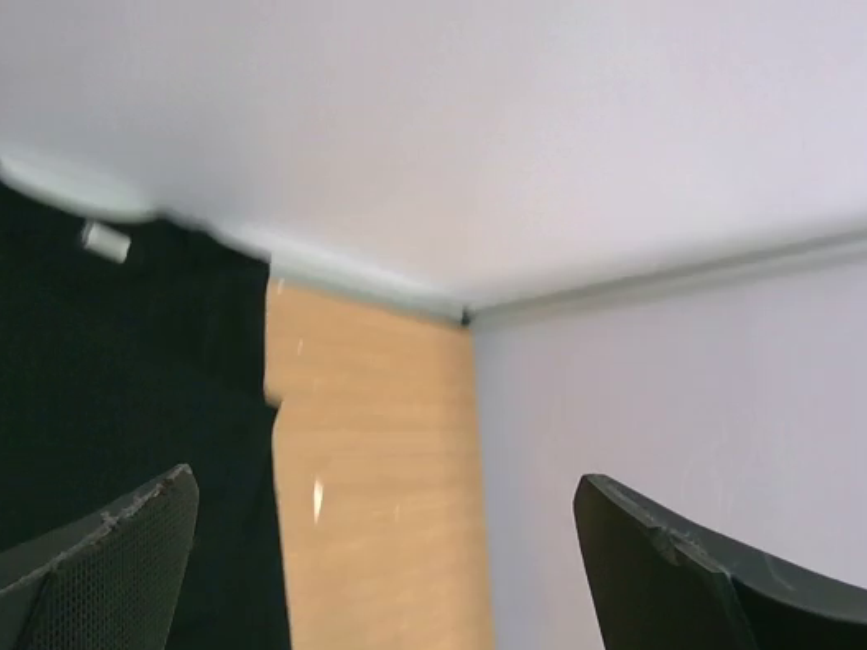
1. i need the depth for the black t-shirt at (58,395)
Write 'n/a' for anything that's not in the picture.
roughly 38.0 centimetres
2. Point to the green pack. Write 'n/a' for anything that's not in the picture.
n/a
